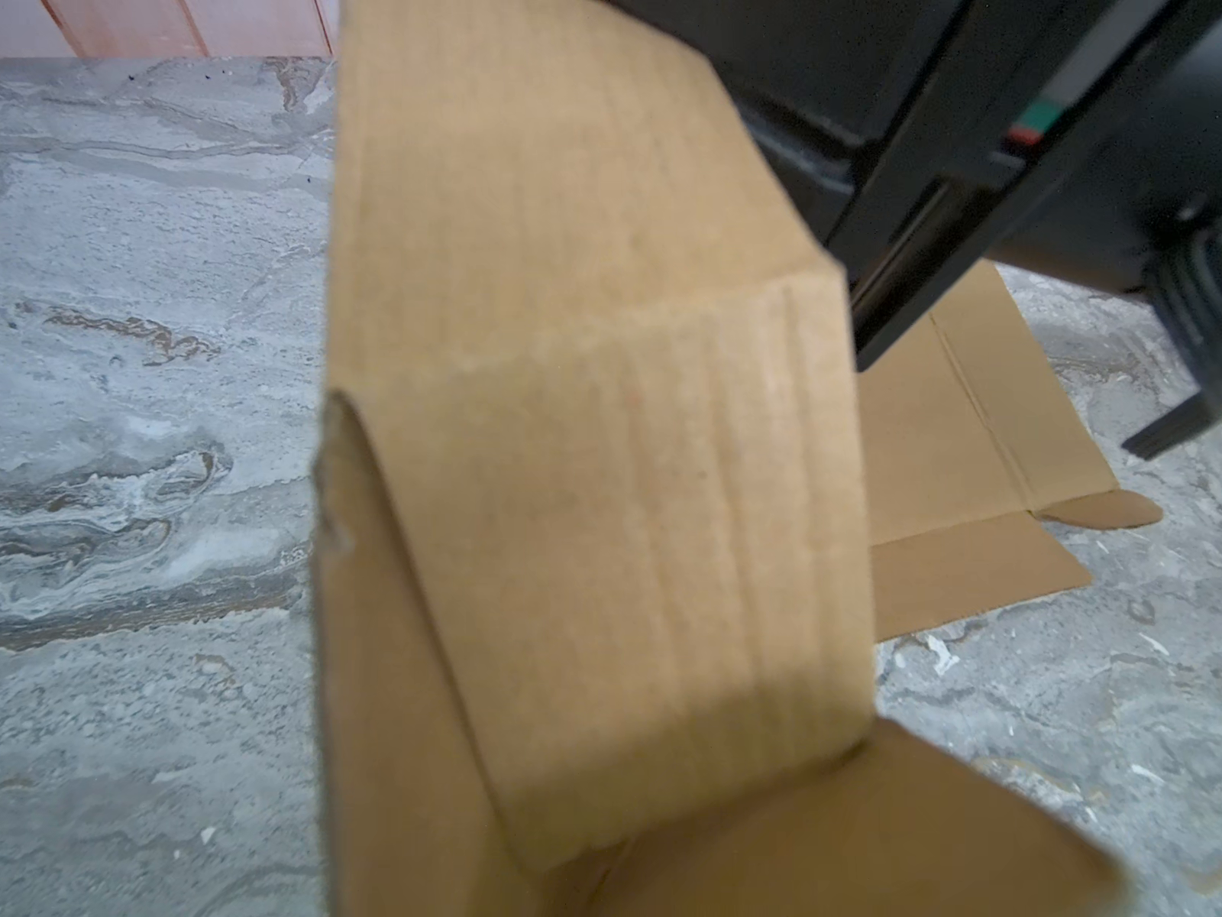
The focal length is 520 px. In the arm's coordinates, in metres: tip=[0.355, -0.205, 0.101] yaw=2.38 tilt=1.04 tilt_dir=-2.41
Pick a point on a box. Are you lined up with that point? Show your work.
Box: at (511, 173)
Spot straight below the gripper: (616, 795)
Offset right in the image: about -0.026 m
Offset up in the image: about 0.052 m
Image right, in the arm's axes = (cos(yaw), sin(yaw)) = (cos(2.38), sin(2.38)) = (-0.724, 0.690)
Image up, in the arm's axes = (-sin(yaw), cos(yaw)) = (-0.690, -0.724)
Move = offset right * image right + offset up * image up = -0.026 * (-0.724, 0.690) + 0.052 * (-0.690, -0.724) = (-0.017, -0.056) m
Goal = tip + move = (0.355, -0.205) + (-0.017, -0.056) = (0.338, -0.261) m
Length of the move = sqrt((-0.017)^2 + (-0.056)^2) = 0.059 m
Lined up (within 0.02 m)? 0.059 >= 0.02, so no
